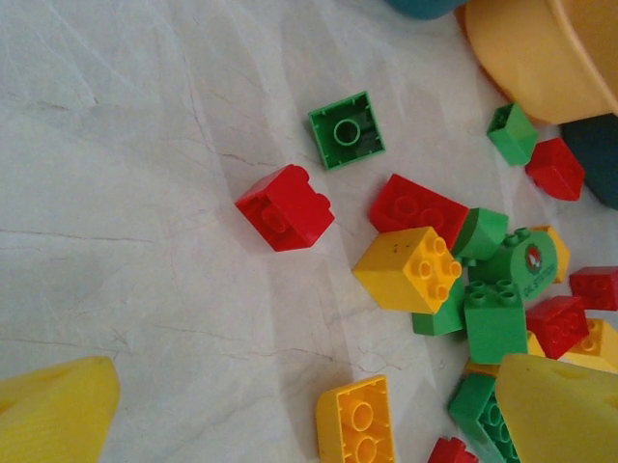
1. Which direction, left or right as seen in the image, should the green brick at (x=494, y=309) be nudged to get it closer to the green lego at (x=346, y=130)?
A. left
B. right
A
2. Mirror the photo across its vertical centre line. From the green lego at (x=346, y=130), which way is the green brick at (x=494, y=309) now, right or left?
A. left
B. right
A
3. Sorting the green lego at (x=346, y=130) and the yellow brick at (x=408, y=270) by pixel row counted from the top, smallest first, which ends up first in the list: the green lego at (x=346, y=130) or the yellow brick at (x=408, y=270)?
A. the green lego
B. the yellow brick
A
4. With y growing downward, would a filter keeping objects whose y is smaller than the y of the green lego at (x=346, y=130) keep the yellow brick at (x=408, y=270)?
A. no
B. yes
A
